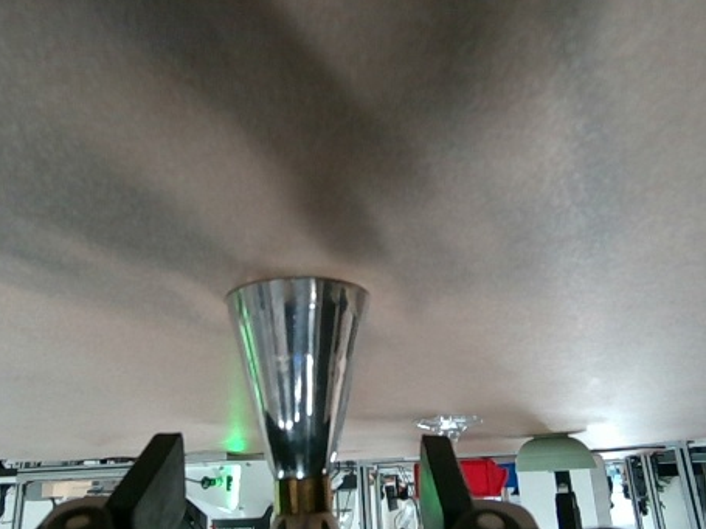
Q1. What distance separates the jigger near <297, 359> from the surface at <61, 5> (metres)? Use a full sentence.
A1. The actual distance between the jigger near <297, 359> and the surface at <61, 5> is close to 0.111 m.

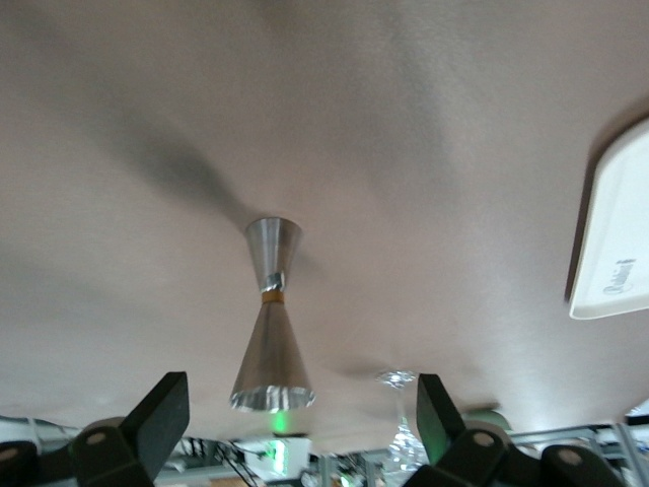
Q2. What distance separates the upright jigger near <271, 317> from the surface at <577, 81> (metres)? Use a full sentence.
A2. The actual distance between the upright jigger near <271, 317> and the surface at <577, 81> is close to 0.204 m.

